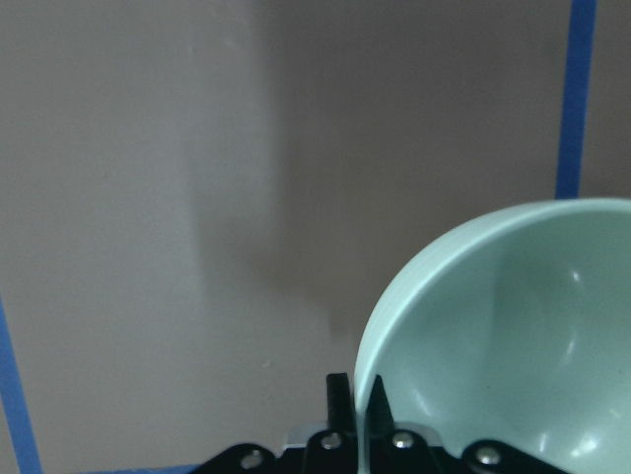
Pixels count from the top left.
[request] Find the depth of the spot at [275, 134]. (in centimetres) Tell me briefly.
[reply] In camera coordinates, the spot at [275, 134] has a depth of 17.5 cm.
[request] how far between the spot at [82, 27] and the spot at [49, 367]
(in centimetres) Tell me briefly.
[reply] The estimated distance from the spot at [49, 367] to the spot at [82, 27] is 13.8 cm.
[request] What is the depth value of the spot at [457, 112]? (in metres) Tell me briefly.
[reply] Along the camera's viewing axis, the spot at [457, 112] is 0.176 m out.
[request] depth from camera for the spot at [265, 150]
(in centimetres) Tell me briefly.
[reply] The range from the camera to the spot at [265, 150] is 17.6 cm.
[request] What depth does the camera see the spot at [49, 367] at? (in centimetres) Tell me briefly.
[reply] The spot at [49, 367] appears at a camera distance of 19.4 cm.
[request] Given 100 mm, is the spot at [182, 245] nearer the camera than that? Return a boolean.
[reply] false
